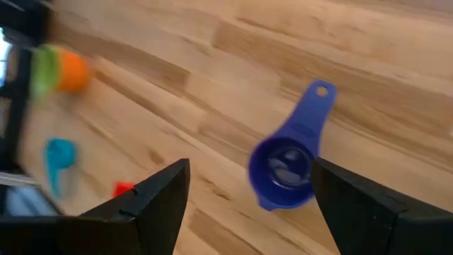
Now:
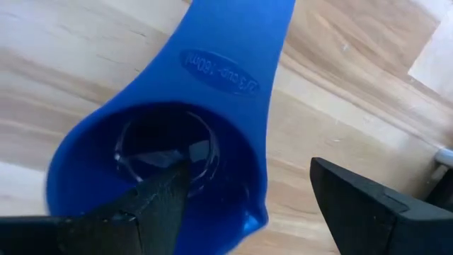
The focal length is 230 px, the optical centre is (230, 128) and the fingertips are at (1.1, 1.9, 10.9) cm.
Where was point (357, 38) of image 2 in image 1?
[397, 116]
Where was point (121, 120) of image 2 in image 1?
[270, 147]
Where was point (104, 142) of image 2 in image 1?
[265, 155]
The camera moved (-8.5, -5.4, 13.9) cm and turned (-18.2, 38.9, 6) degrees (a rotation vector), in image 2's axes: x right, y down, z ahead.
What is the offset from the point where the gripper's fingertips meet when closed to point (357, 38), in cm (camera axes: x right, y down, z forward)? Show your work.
Match in image 1: (397, 116)
Lens distortion: small
Without the rotation = (397, 116) rotated by (18.2, -38.9, -6) degrees = (216, 39)
Parallax in x = 216 - 357 = -141 px
Pixels from centre = 216 - 230 = -14 px
Depth = (focal length · move right - pixels from centre · move ahead) / parallax = (230 · (-8.5) - (-14) · 13.9) / (-141) = (-1955 - (-194.6)) / (-141) = -1760.4 / (-141) = 12.5 cm
Right of the camera = (x - centre x) · depth / focal length = (357 - 230) · 12.5 / 230 = 6.9 cm
Down from the camera = (y - centre y) · depth / focal length = (38 - 128) · 12.5 / 230 = -4.9 cm
From the fingertips = (right, down, depth) - fingertips = (6.9, -4.9, 12.5) - (1.1, 1.9, 10.9) = (5.8, -6.8, 1.6) cm
Between the fingers? no
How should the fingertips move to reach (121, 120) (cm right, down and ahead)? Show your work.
Match in image 1: (270, 147)
Lens distortion: small
Without the rotation = (270, 147) rotated by (18.2, -38.9, -6) degrees = (97, 72)
Parallax in y = 72 - 120 = -48 px
Pixels from centre = 72 - 128 = -56 px
Depth = (focal length · move down - pixels from centre · move ahead) / parallax = (230 · (-5.4) - (-56) · 13.9) / (-48) = (-1242 - (-778.4)) / (-48) = -463.6 / (-48) = 9.7 cm
Right of the camera = (x - centre x) · depth / focal length = (121 - 230) · 9.7 / 230 = -4.6 cm
Down from the camera = (y - centre y) · depth / focal length = (120 - 128) · 9.7 / 230 = -0.3 cm
From the fingertips = (right, down, depth) - fingertips = (-4.6, -0.3, 9.7) - (1.1, 1.9, 10.9) = (-5.7, -2.2, -1.2) cm
Between the fingers? no
